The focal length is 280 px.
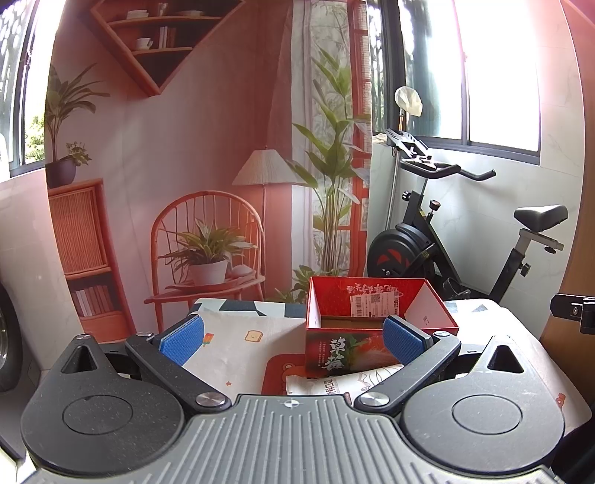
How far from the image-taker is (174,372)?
7.1 centimetres

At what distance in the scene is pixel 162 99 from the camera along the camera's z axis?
70.0cm

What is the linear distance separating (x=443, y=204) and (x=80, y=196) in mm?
1687

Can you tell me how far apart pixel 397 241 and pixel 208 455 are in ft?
4.834

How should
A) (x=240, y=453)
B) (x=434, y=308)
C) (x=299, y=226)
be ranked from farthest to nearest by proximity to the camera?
(x=299, y=226)
(x=434, y=308)
(x=240, y=453)

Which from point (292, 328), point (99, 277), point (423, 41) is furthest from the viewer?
point (423, 41)

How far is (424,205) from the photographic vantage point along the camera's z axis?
139.9 cm

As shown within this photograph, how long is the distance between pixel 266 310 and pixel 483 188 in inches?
47.43

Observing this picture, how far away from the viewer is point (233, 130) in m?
0.843

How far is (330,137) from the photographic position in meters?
1.013

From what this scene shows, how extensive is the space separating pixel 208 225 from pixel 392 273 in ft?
3.305

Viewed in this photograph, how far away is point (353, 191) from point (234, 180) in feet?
1.664

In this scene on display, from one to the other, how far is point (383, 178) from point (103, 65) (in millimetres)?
1571

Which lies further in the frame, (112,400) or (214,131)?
(214,131)

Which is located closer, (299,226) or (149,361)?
(149,361)

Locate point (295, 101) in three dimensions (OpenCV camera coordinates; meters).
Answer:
(0.012, -0.543, 0.905)

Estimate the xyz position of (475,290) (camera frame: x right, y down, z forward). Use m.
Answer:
(0.802, 0.171, 1.021)

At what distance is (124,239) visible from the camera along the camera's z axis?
2.558 feet

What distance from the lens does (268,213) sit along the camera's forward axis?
1.000 metres

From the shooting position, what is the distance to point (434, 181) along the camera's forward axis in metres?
1.416

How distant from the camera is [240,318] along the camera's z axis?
746 millimetres

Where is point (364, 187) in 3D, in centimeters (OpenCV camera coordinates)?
(31.4, -27.8, 115.8)

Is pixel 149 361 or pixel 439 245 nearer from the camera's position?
pixel 149 361
